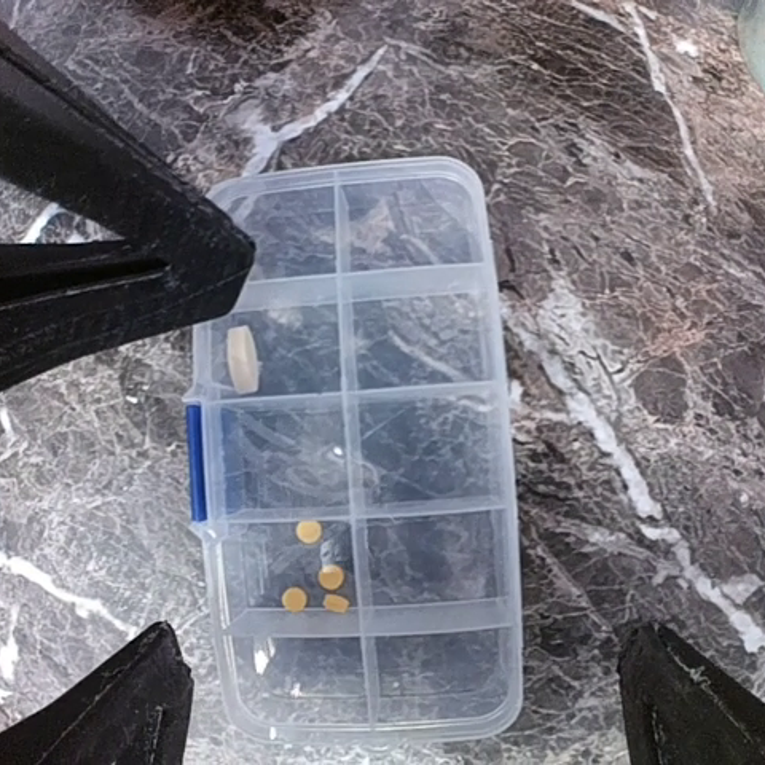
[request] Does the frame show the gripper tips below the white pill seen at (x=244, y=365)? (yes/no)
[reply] Yes.
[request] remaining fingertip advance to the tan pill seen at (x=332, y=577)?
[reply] I'd say 29mm.
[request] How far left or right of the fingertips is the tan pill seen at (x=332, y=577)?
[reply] Close to 18mm to the left.
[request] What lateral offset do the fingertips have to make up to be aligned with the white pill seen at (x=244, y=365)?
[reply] It comes to 40mm to the left.
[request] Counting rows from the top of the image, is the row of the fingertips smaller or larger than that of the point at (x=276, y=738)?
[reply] The row number is smaller for the fingertips.
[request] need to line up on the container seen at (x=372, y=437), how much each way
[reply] Correction is 8mm to the left and 21mm up.
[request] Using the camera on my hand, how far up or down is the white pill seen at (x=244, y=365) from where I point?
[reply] Looks like 35mm up.
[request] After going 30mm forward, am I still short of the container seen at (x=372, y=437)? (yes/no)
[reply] Yes.
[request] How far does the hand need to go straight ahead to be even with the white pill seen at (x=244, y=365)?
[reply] Close to 57mm.
